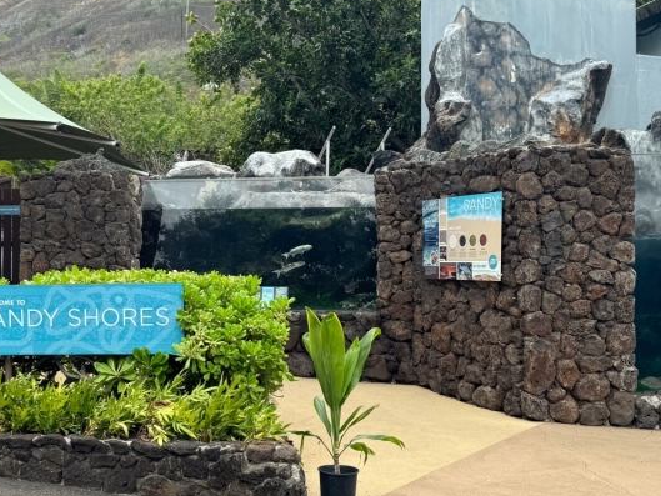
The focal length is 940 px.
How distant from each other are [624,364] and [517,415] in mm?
1108

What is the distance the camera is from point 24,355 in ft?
21.7

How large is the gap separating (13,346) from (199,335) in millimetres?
1327

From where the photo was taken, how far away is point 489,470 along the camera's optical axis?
7290 millimetres

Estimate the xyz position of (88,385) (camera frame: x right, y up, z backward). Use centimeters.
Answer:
(-163, -92, -626)

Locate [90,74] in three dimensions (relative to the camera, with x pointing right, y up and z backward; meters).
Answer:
(-14.06, 10.18, -54.54)

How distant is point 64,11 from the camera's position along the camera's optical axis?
72866 millimetres

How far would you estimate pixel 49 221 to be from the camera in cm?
1164

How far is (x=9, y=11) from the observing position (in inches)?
2997

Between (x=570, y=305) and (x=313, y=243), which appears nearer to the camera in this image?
(x=570, y=305)

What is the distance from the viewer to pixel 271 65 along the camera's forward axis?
23.0m

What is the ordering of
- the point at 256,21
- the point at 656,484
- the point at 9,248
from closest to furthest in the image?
1. the point at 656,484
2. the point at 9,248
3. the point at 256,21

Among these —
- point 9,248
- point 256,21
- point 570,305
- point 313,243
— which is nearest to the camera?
point 570,305

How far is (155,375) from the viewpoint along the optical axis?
6.49 meters

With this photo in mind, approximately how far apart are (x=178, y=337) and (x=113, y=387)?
57 cm

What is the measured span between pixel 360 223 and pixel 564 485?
17.2 ft

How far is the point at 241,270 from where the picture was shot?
11.8m

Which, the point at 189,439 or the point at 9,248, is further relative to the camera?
the point at 9,248

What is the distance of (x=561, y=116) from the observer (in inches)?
551

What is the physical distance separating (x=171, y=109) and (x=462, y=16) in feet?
69.9

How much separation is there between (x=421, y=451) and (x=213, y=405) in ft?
7.91

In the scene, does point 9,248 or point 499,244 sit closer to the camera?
point 499,244

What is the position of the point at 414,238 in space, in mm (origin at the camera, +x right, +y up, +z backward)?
(949, 115, -10830)
